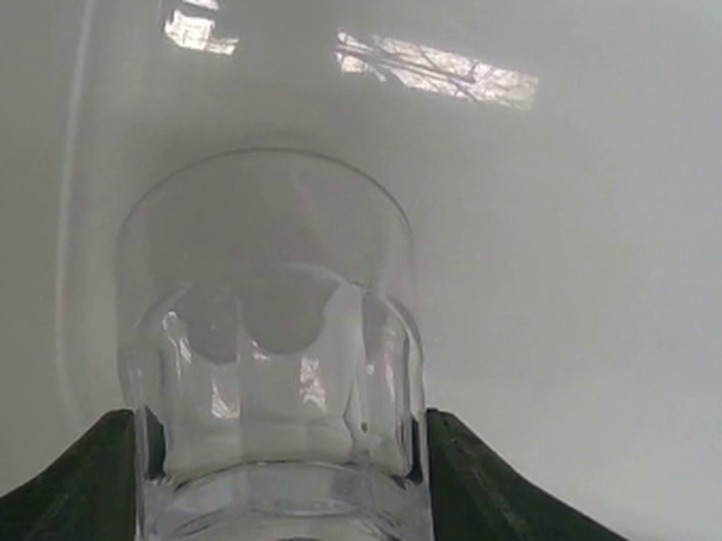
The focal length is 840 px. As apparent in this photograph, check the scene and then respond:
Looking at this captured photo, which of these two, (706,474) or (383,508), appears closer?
(383,508)

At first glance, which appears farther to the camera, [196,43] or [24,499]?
[196,43]

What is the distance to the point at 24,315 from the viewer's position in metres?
0.162

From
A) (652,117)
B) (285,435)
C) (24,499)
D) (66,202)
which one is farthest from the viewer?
(652,117)

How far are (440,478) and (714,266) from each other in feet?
0.391

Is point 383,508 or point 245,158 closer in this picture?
point 383,508

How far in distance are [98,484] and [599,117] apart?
0.139 m

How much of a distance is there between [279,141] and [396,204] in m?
0.030

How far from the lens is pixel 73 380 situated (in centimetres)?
18.8

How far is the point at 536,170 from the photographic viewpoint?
0.195m

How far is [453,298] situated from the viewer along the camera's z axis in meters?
0.202

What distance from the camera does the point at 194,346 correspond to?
125mm

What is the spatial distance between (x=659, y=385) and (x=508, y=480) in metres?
0.122

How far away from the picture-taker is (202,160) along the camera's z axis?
7.29 inches

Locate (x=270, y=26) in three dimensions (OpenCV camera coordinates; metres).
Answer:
(-0.019, -0.052, 0.179)

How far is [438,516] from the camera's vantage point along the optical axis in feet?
0.392

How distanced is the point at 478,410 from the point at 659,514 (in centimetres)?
6.1

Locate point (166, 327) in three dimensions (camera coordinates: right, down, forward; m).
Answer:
(-0.030, 0.009, 0.127)

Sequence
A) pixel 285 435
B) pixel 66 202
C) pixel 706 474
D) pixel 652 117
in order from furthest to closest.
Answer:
pixel 706 474 > pixel 652 117 > pixel 66 202 > pixel 285 435

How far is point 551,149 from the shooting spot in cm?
19.4

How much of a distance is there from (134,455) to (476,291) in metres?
0.103

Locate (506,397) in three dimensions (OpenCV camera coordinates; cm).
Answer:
(3.6, 3.2, 21.2)

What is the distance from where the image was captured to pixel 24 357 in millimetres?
164
